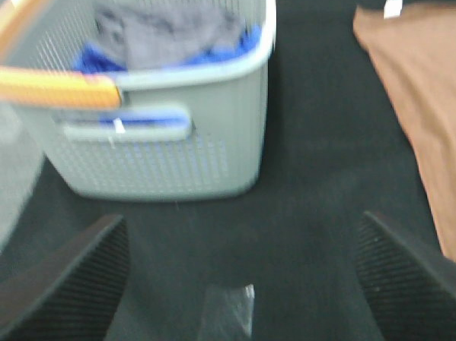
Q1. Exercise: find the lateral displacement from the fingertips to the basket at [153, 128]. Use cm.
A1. 7.5 cm left, approximately.

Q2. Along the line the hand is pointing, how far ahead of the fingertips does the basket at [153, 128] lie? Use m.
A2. 0.212 m ahead.

